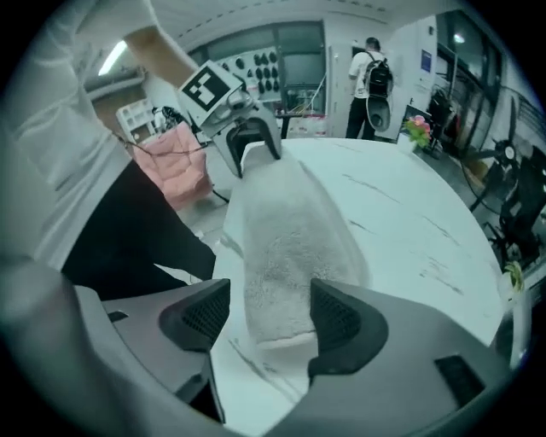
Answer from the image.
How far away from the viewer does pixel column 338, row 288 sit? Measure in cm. Roughly 6.8 cm.
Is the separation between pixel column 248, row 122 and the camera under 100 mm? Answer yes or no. No.
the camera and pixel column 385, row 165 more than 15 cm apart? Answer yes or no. Yes.
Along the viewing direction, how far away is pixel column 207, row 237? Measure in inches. It's 42.2 in away.
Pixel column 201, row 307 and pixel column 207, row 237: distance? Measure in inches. I get 45.3 in.
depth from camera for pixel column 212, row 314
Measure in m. It's about 0.068 m away.
